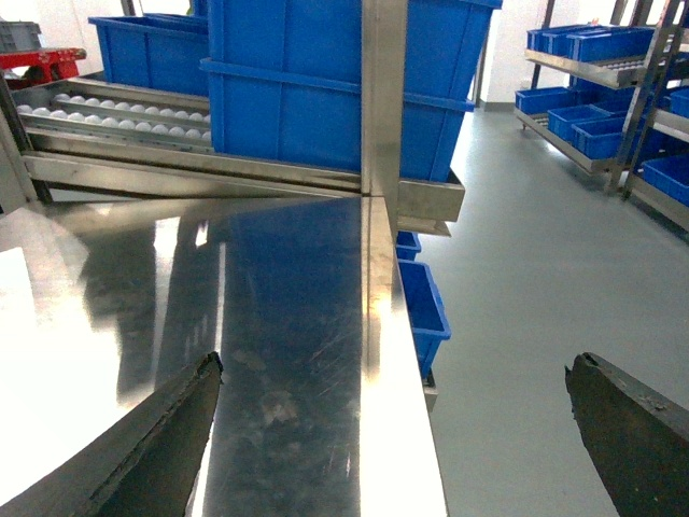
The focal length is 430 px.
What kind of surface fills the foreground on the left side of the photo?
It is a smooth, reflective metal countertop.
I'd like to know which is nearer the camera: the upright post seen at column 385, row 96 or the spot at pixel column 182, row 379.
spot at pixel column 182, row 379
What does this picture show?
A shiny metal counter stands in front of blue plastic bins and metal racks, with two dark gripper fingers at the bottom of the view.
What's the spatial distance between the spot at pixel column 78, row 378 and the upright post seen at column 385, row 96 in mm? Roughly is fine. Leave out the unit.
549
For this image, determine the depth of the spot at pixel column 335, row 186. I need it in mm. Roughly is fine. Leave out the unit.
788
